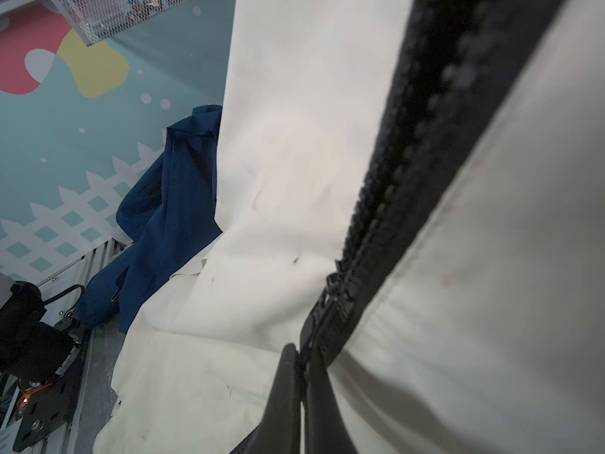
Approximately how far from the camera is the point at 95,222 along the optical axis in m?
0.604

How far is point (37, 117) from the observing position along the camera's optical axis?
1.575 feet

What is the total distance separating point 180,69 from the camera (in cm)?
55.2

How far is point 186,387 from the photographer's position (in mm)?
218

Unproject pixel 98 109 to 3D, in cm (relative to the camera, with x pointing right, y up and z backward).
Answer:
(-41.7, 22.5, -51.7)

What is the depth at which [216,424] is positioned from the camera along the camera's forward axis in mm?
199

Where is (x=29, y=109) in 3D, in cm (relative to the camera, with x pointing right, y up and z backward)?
(-51.0, 20.3, -47.1)

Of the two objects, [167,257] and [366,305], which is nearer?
[366,305]

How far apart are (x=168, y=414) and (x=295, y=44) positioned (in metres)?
0.276

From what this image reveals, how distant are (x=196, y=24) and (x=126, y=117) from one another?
23.7cm

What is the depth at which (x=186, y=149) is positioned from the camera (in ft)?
1.398

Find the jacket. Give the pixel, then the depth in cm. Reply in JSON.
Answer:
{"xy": [281, 195], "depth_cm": 11.9}

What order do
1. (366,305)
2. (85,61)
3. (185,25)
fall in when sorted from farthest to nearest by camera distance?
(185,25) → (85,61) → (366,305)

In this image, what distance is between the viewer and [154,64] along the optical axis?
527mm

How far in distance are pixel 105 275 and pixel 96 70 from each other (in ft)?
1.215

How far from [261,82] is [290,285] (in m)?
0.093

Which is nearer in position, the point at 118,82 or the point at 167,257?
the point at 167,257

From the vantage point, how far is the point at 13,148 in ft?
1.583
